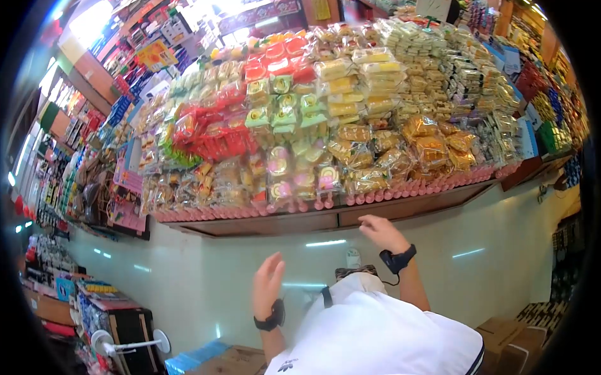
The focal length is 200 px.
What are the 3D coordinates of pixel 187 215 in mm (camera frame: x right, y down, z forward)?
(-600, 151, 907)

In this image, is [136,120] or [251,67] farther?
[136,120]

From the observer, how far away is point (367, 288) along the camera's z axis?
485mm

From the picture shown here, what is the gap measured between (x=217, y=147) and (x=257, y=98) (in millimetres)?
305

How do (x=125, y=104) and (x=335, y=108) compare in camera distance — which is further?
(x=125, y=104)

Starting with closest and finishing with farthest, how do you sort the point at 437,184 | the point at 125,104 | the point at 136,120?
1. the point at 437,184
2. the point at 136,120
3. the point at 125,104

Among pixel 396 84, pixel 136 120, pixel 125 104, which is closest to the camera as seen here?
pixel 396 84

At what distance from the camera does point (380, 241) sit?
1.399 ft

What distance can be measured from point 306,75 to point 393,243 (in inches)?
27.59

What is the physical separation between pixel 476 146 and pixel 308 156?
0.789 metres

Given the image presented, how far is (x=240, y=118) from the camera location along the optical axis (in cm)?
73.0

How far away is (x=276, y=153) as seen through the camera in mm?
797

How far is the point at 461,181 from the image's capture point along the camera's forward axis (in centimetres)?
72.2

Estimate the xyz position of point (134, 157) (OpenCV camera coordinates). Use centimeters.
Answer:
(-108.8, -18.5, 91.2)

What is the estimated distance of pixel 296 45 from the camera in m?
0.737

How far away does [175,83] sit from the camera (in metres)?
0.824

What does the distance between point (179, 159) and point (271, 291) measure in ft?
2.512

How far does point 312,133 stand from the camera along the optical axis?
77.9cm

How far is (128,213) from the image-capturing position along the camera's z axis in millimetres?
1551

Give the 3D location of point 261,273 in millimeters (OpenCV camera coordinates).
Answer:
(-91, 200, 413)

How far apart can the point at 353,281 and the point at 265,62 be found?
0.950 metres

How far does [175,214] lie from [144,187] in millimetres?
301

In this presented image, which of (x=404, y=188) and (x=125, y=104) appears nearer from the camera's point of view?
(x=404, y=188)
